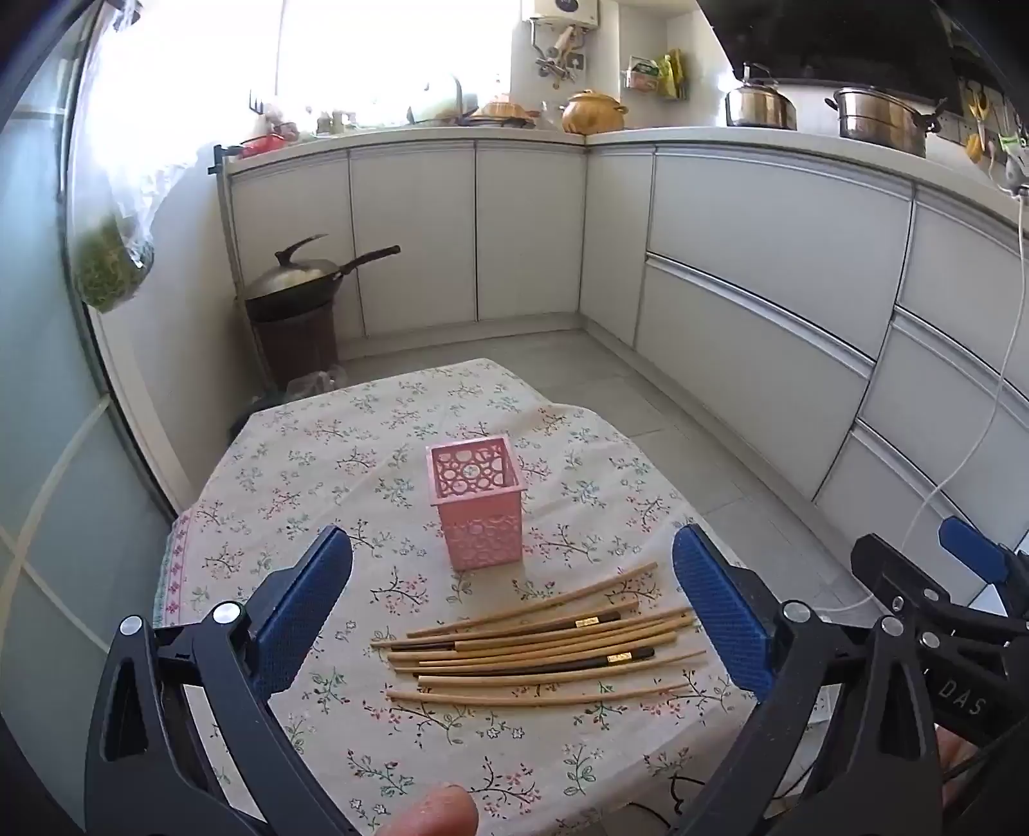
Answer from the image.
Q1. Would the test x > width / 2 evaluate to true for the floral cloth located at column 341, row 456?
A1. No

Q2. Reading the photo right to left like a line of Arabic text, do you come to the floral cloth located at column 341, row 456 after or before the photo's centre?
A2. After

